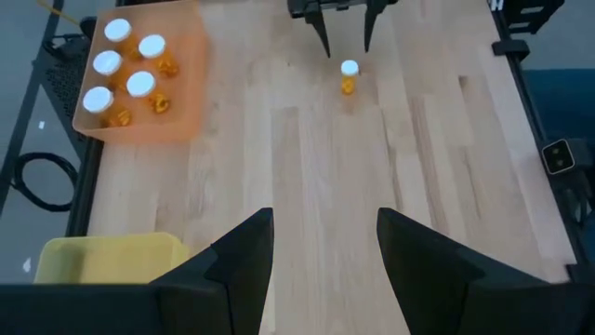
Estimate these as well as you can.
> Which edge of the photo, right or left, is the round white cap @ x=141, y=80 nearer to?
Left
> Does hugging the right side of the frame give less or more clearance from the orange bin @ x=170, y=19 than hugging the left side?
More
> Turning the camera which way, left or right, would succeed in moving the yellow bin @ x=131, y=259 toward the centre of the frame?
Left
